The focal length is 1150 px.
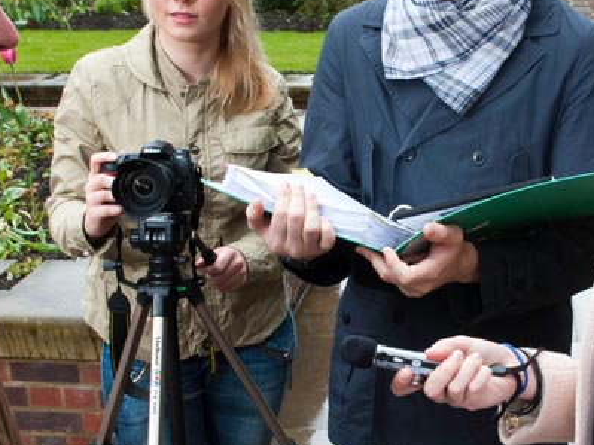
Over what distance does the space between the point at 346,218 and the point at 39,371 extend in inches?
89.7

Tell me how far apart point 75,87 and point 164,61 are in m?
0.23

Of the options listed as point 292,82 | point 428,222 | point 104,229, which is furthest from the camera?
point 292,82

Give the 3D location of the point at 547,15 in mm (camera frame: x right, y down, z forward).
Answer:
(493, -407, 2250)

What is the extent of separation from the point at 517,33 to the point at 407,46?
214 millimetres

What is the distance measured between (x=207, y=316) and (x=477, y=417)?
0.65 metres

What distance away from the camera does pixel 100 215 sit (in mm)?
2459

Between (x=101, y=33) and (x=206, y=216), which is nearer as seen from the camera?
(x=206, y=216)

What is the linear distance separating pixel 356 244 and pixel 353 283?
23 cm

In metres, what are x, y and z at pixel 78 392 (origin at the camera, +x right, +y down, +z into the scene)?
(-0.74, 0.58, 4.01)

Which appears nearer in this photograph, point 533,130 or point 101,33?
point 533,130

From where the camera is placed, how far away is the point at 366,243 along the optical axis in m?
1.98

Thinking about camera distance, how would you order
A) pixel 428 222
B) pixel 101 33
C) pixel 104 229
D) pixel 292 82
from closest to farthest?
pixel 428 222
pixel 104 229
pixel 292 82
pixel 101 33

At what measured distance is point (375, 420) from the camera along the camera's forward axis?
89.9 inches

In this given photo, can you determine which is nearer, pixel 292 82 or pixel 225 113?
pixel 225 113

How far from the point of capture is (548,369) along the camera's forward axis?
1842 millimetres

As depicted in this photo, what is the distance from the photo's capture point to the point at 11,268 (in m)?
4.55

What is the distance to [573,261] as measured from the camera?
2133 mm

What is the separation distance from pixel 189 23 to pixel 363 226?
1046 millimetres

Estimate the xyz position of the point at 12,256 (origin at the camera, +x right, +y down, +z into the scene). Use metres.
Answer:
(-1.17, 0.15, 4.93)

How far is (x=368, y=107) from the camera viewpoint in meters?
2.33

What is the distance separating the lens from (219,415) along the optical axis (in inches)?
114

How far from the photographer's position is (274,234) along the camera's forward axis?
6.82 ft
